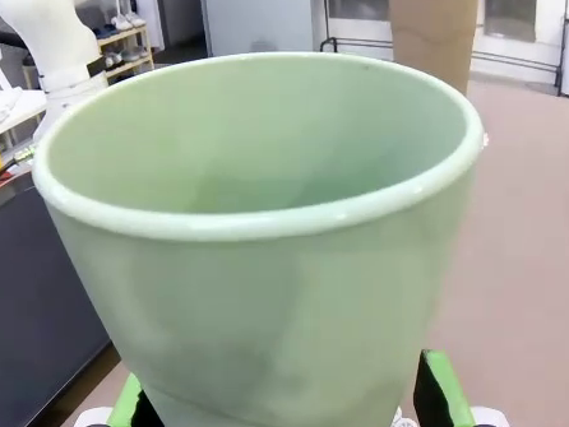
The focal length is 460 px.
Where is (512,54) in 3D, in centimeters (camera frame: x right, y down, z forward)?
(182.5, -129.8, 327.4)

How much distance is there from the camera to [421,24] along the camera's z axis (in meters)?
0.370

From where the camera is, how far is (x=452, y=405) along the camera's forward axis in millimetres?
102

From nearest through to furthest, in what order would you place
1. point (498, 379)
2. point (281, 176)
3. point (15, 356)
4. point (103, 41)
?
point (281, 176) < point (498, 379) < point (15, 356) < point (103, 41)

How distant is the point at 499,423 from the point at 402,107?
0.258ft

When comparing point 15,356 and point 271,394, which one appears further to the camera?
point 15,356

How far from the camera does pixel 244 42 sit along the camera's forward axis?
13.642 ft

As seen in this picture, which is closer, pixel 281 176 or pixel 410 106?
pixel 410 106

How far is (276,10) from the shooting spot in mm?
3845

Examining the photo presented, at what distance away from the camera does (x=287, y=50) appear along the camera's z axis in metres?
4.011

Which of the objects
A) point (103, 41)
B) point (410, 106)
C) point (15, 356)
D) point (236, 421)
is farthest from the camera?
point (103, 41)

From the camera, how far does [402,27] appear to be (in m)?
0.387

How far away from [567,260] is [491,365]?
4.53 inches

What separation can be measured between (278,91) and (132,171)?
0.041m

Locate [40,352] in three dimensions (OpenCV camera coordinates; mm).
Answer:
(-145, 81, 240)

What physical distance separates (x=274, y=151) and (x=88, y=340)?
19.2 cm

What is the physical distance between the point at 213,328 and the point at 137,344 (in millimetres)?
18

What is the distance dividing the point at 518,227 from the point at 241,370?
303mm

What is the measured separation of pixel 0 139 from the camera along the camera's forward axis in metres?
0.919

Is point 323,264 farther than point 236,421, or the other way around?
point 236,421

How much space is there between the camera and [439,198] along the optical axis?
0.190ft

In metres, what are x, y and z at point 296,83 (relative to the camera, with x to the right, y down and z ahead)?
(0.003, -0.033, 0.113)

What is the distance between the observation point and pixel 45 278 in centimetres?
30.0
